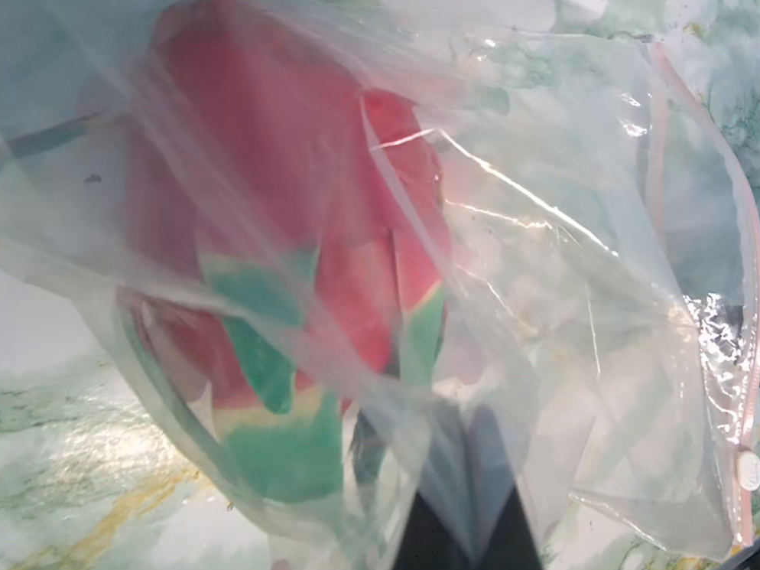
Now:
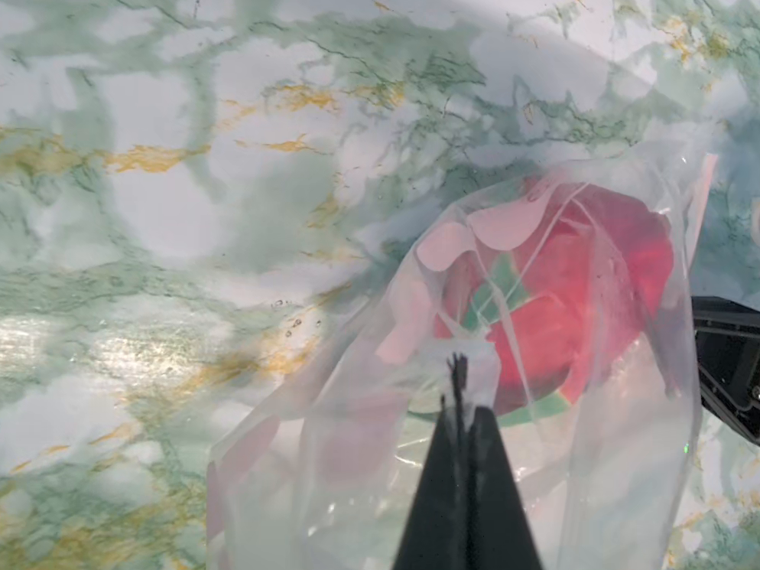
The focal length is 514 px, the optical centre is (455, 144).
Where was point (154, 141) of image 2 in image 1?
out of view
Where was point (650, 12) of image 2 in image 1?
out of view
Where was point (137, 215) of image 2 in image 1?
out of view
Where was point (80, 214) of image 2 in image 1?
out of view
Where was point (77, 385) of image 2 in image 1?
out of view
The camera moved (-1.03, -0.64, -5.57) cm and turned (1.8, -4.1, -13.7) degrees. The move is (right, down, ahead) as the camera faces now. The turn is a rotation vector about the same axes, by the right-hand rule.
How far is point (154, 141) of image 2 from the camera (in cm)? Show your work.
Match in image 1: out of view, so can't triangulate
Depth by eye ≈ 21.5 cm
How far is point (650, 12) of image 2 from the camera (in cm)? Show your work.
Match in image 1: out of view, so can't triangulate
Depth by eye ≈ 34.2 cm
